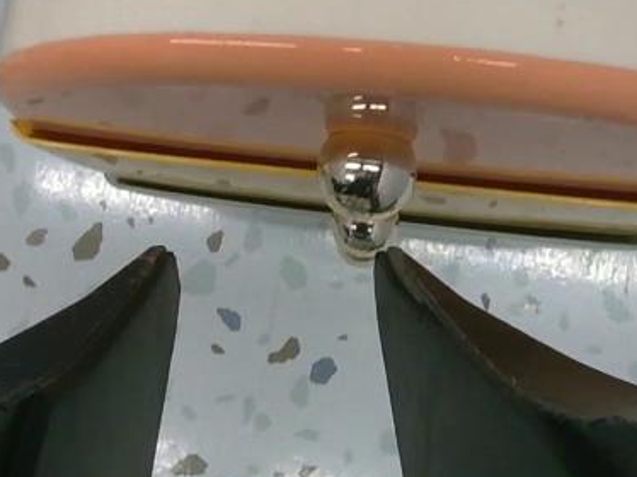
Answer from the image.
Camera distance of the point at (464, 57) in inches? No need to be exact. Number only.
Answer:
4
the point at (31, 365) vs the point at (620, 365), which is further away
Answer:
point at (620, 365)
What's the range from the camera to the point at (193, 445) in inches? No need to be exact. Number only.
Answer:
15
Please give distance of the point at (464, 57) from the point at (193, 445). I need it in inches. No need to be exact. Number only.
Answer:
12
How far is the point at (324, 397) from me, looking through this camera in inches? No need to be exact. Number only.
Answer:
14
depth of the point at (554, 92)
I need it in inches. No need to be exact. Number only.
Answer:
4
